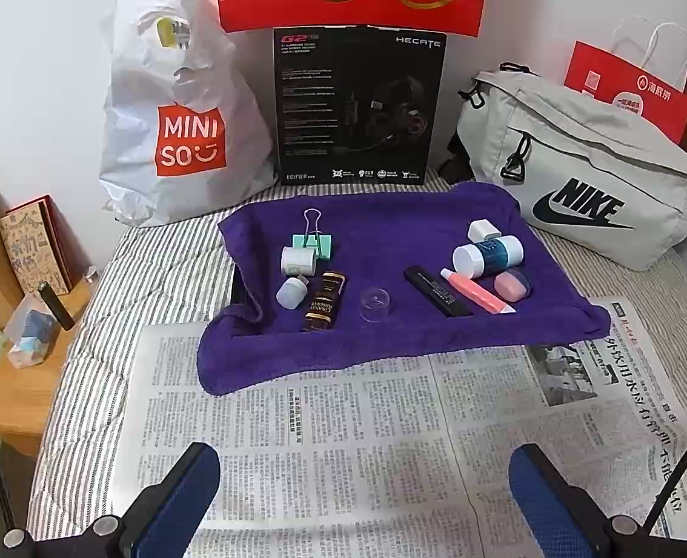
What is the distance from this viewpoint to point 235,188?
1.527 feet

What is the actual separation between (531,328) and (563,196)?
0.22 metres

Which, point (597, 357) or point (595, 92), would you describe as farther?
point (595, 92)

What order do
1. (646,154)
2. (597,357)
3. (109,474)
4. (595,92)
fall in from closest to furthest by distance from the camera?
(109,474) → (597,357) → (646,154) → (595,92)

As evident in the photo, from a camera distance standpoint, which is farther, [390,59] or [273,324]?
[390,59]

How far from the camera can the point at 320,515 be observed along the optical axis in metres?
0.21

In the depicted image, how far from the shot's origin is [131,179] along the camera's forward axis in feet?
1.35

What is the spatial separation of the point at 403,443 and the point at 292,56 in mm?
435

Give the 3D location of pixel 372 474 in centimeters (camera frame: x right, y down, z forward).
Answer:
(1.9, 13.6, 23.4)

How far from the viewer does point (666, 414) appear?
9.76 inches

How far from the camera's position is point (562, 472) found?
0.722ft

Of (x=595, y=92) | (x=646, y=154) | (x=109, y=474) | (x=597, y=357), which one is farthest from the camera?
(x=595, y=92)

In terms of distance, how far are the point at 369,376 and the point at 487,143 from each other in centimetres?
34.6

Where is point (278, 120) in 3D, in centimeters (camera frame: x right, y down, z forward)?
(-8.6, -21.1, 45.7)

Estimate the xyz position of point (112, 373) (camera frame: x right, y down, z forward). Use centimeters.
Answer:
(-22.4, 8.1, 30.0)

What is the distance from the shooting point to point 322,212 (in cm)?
43.3

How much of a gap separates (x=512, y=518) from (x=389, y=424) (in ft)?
0.39

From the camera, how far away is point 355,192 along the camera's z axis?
1.699 ft

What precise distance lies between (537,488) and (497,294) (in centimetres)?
30.8

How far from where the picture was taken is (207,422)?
0.867 feet

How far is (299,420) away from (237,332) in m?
0.09

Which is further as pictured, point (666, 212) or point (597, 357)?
point (666, 212)

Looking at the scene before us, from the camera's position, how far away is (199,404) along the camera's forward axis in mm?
276
